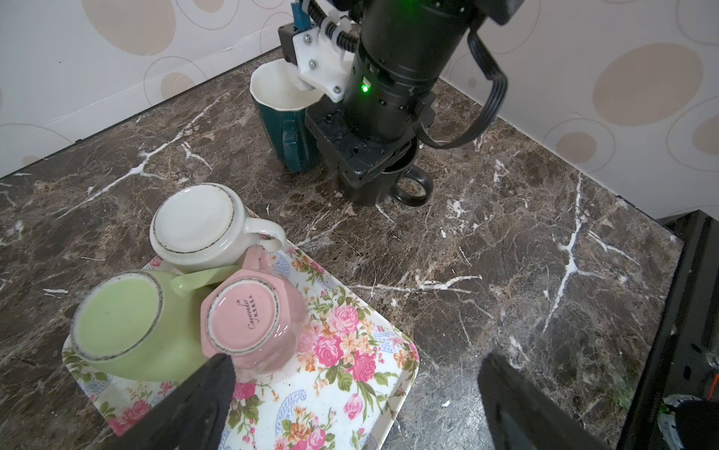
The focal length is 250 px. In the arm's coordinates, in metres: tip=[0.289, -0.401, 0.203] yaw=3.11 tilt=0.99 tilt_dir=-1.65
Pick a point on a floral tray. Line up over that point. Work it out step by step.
Floral tray: at (350, 390)
Going straight down, the gripper lands at: (344, 374)
Gap right in the image ≈ 0.006 m
Gap up in the image ≈ -0.014 m
Image right, in the arm's axes = (cos(yaw), sin(yaw)) = (cos(3.11), sin(3.11)) = (-1.000, 0.032)
Image up, in the arm's axes = (-sin(yaw), cos(yaw)) = (-0.032, -1.000)
Move = gap right × image right + gap up × image up = 0.006 × (-1.000, 0.032) + (-0.014) × (-0.032, -1.000) = (-0.006, 0.014) m
Goal = tip + move = (0.289, -0.401) + (-0.006, 0.014) = (0.283, -0.387) m
Length of the move = √((-0.006)² + 0.014²) = 0.015 m
Lined up to begin with (within 0.02 m)? 0.015 < 0.02, so yes
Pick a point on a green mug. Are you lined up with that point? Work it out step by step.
Green mug: at (121, 320)
Going straight down, the gripper lands at: (344, 374)
Gap right in the image ≈ -0.155 m
Gap up in the image ≈ 0.029 m
Image right, in the arm's axes = (cos(yaw), sin(yaw)) = (cos(3.11), sin(3.11)) = (-1.000, 0.032)
Image up, in the arm's axes = (-sin(yaw), cos(yaw)) = (-0.032, -1.000)
Move = gap right × image right + gap up × image up = -0.155 × (-1.000, 0.032) + 0.029 × (-0.032, -1.000) = (0.154, -0.034) m
Goal = tip + move = (0.289, -0.401) + (0.154, -0.034) = (0.443, -0.435) m
Length of the move = √(0.154² + (-0.034)²) = 0.158 m
Lined up (within 0.02 m)? 0.158 ≥ 0.02, so no
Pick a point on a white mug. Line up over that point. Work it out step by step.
White mug: at (194, 225)
Going straight down, the gripper lands at: (344, 374)
Gap right in the image ≈ -0.140 m
Gap up in the image ≈ 0.110 m
Image right, in the arm's axes = (cos(yaw), sin(yaw)) = (cos(3.11), sin(3.11)) = (-1.000, 0.032)
Image up, in the arm's axes = (-sin(yaw), cos(yaw)) = (-0.032, -1.000)
Move = gap right × image right + gap up × image up = -0.140 × (-1.000, 0.032) + 0.110 × (-0.032, -1.000) = (0.136, -0.114) m
Goal = tip + move = (0.289, -0.401) + (0.136, -0.114) = (0.425, -0.515) m
Length of the move = √(0.136² + (-0.114)²) = 0.177 m
Lined up to begin with (within 0.02 m)? 0.177 ≥ 0.02, so no
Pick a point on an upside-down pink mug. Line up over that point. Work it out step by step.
Upside-down pink mug: at (249, 320)
Going straight down, the gripper lands at: (344, 374)
Gap right in the image ≈ -0.068 m
Gap up in the image ≈ 0.029 m
Image right, in the arm's axes = (cos(yaw), sin(yaw)) = (cos(3.11), sin(3.11)) = (-1.000, 0.032)
Image up, in the arm's axes = (-sin(yaw), cos(yaw)) = (-0.032, -1.000)
Move = gap right × image right + gap up × image up = -0.068 × (-1.000, 0.032) + 0.029 × (-0.032, -1.000) = (0.067, -0.031) m
Goal = tip + move = (0.289, -0.401) + (0.067, -0.031) = (0.356, -0.432) m
Length of the move = √(0.067² + (-0.031)²) = 0.074 m
Lined up to begin with (within 0.02 m)? 0.074 ≥ 0.02, so no
